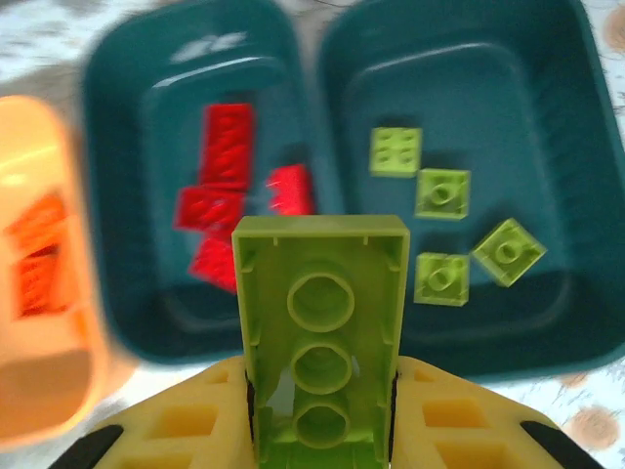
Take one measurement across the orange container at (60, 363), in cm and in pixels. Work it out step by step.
Actual size ~ 20.4 cm
Opposite edges: (66, 129), (66, 430)
Apparent size = 430 - 129 = 301 px
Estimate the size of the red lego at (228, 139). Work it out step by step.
Actual size ~ 6.5 cm
Opposite edges: (224, 188), (231, 104)
Apparent size = sqrt((231 - 224)**2 + (188 - 104)**2) = 84 px
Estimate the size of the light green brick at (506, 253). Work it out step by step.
Actual size ~ 3.5 cm
Opposite edges: (489, 271), (527, 233)
Apparent size = sqrt((527 - 489)**2 + (271 - 233)**2) = 54 px
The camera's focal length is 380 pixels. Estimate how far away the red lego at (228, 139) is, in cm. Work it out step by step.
Depth = focal length * actual size / apparent size = 380 * 6.5 / 84 = 29.4 cm
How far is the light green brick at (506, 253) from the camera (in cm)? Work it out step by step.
Depth = focal length * actual size / apparent size = 380 * 3.5 / 54 = 24.6 cm
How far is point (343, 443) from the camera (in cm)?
9.4
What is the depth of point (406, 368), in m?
0.084
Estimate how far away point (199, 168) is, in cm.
31.3
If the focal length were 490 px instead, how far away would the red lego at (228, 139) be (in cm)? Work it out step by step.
Depth = focal length * actual size / apparent size = 490 * 6.5 / 84 = 37.9 cm
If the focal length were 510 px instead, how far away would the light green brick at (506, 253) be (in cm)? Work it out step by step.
Depth = focal length * actual size / apparent size = 510 * 3.5 / 54 = 33.1 cm
